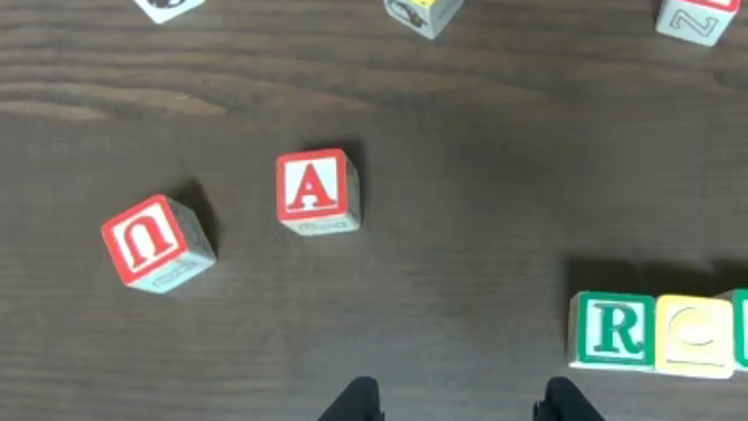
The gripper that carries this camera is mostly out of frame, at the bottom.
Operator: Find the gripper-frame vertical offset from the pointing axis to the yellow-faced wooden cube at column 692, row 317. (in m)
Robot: The gripper should go 0.080 m down.
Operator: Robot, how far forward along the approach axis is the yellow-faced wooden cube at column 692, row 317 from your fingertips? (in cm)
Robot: Roughly 12.8 cm ahead of the tips.
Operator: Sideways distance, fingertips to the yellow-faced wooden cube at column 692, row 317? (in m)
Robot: I'd say 0.094 m right.
